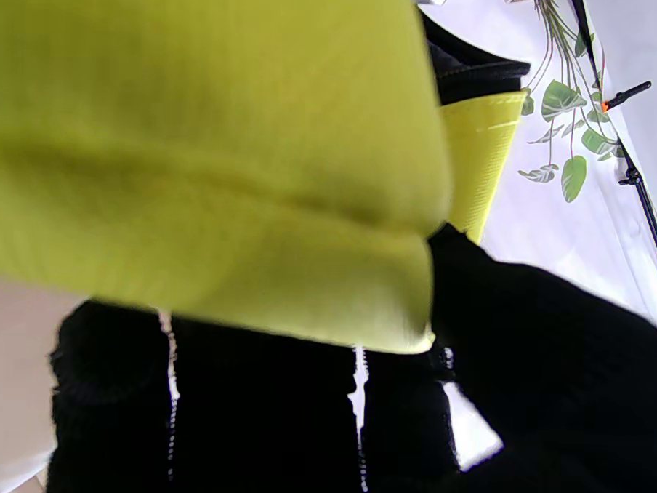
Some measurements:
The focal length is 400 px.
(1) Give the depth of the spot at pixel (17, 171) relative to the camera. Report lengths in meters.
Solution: 0.061 m
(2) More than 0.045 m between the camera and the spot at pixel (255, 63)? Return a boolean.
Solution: true
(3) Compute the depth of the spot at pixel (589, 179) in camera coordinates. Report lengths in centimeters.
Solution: 79.5 cm
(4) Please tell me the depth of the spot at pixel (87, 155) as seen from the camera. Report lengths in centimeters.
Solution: 6.3 cm
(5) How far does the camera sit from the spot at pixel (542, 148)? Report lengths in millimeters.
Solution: 763 mm
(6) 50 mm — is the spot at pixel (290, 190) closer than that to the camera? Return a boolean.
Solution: false
